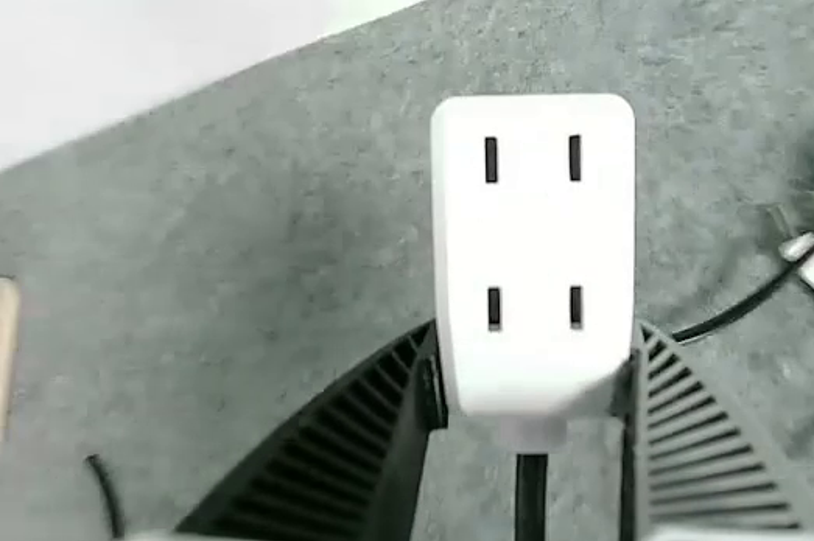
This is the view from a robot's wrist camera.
Question: From this photo, how wide is the white outlet block?
Answer: 1.3 inches

Question: Work out how long the white outlet block is.
Answer: 2.1 inches

